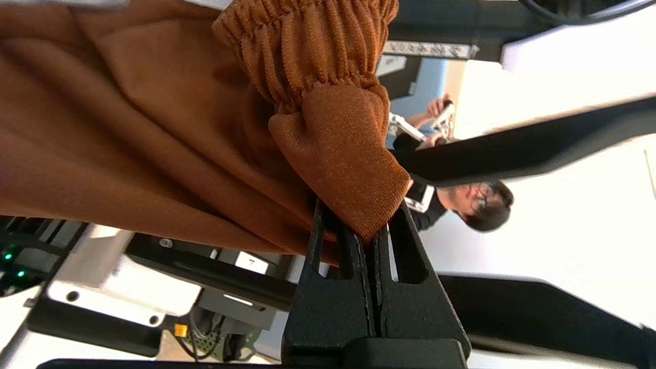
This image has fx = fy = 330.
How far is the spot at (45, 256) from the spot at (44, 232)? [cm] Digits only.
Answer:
6.5
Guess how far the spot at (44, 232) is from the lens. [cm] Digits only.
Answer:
72.0
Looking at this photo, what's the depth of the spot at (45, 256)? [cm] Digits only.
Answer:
74.5
